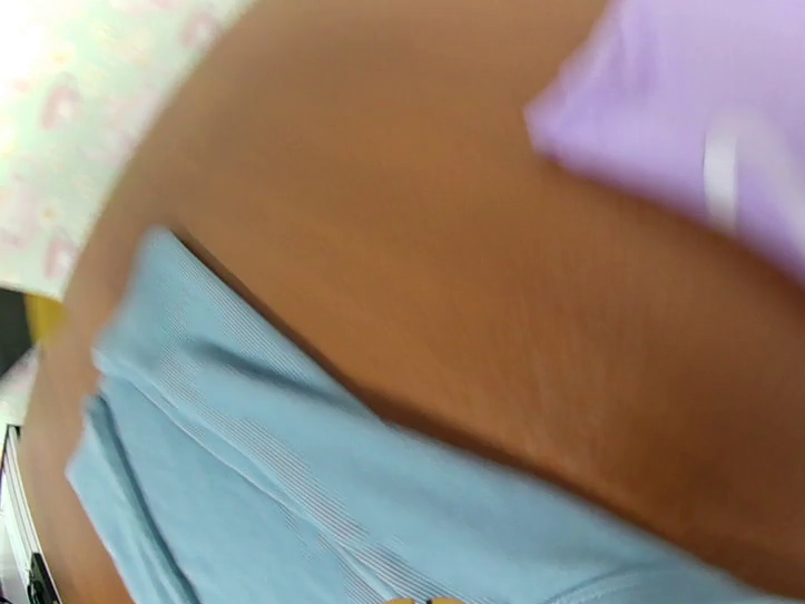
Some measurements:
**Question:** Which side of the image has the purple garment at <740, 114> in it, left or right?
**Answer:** right

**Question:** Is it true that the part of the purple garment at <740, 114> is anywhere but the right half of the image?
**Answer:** no

